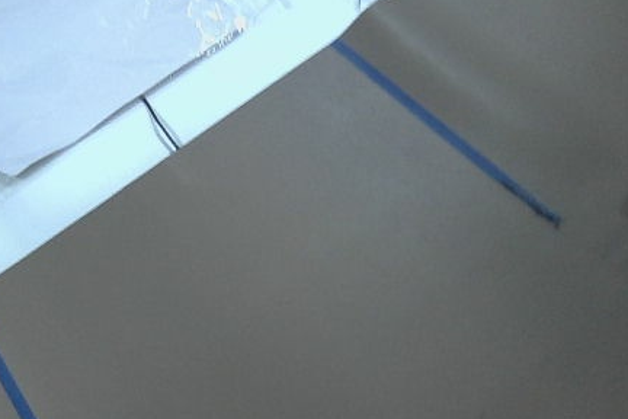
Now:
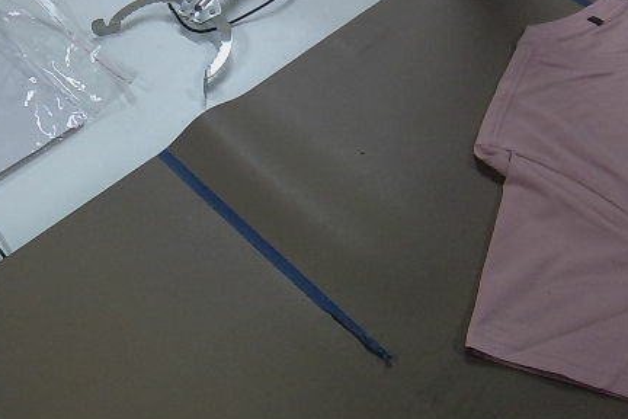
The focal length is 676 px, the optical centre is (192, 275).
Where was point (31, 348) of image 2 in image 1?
[224, 212]
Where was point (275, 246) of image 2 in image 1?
[445, 123]
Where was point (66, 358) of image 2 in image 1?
[255, 220]
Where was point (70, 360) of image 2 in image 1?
[259, 221]
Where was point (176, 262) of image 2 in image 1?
[352, 139]
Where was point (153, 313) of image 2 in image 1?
[332, 182]
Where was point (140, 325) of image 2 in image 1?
[321, 192]
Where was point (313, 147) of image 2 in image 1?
[480, 34]
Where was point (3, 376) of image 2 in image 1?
[201, 234]
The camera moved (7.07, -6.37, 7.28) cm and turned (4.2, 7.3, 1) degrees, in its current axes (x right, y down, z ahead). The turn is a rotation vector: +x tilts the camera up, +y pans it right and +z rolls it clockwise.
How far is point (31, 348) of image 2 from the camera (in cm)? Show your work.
In image 1: (224, 212)
Lens distortion: small
Corrected for the turn = (224, 212) rotated by (-4.2, -7.3, -1) degrees = (137, 262)
Shift in x = 137 - 31 = 106 px
Pixels from centre = 137 - 192 = -55 px
Depth = (focal length * move right - pixels from centre * move ahead) / shift = (676 * 7.07 - (-55) * 7.28) / 106 = (4779.32 - (-400.4)) / 106 = 5179.72 / 106 = 48.9 cm
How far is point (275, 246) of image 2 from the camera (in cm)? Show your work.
In image 1: (445, 123)
Lens distortion: small
Corrected for the turn = (445, 123) rotated by (-4.2, -7.3, -1) degrees = (346, 176)
Shift in x = 346 - 275 = 71 px
Pixels from centre = 346 - 192 = 154 px
Depth = (focal length * move right - pixels from centre * move ahead) / shift = (676 * 7.07 - 154 * 7.28) / 71 = (4779.32 - 1121.12) / 71 = 3658.2 / 71 = 51.5 cm
